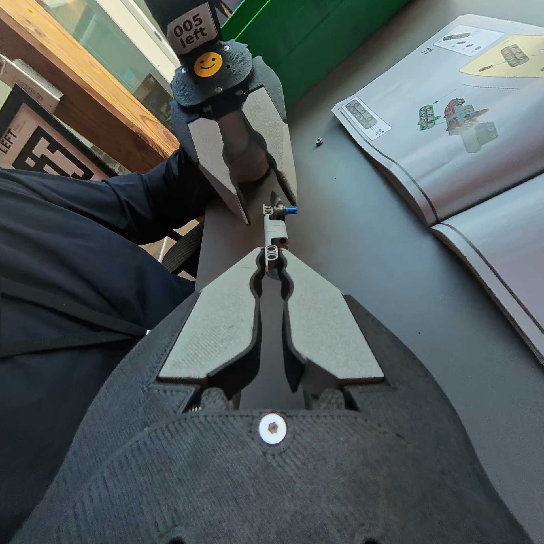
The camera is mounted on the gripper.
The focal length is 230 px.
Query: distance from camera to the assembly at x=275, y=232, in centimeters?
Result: 15.1 centimeters
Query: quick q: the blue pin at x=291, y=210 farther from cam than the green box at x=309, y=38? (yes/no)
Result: no
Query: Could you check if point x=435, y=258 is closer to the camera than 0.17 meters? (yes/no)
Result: yes
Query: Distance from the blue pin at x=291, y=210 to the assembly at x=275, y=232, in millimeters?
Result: 25 millimeters
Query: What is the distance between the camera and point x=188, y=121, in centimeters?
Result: 19.5 centimeters
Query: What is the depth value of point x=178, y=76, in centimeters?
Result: 20.0 centimeters
